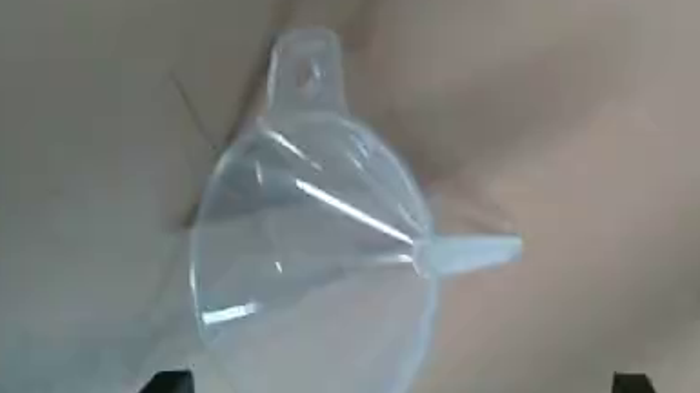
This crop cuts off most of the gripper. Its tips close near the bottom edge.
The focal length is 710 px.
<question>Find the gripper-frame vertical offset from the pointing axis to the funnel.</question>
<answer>Up 0.4 centimetres</answer>
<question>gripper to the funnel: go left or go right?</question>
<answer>Left</answer>
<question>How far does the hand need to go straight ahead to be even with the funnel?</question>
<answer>9.3 centimetres</answer>
